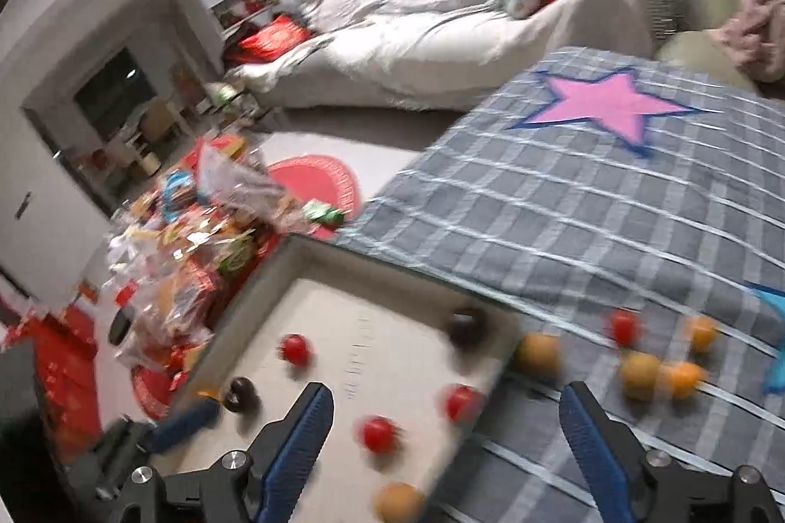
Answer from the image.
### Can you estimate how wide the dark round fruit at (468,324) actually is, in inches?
That'd be about 1.0 in.

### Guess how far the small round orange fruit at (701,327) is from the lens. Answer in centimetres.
Estimated at 16.4 cm.

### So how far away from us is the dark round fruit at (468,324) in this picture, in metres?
0.202 m or so.

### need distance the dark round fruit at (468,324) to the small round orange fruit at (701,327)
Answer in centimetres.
roughly 13.9 cm

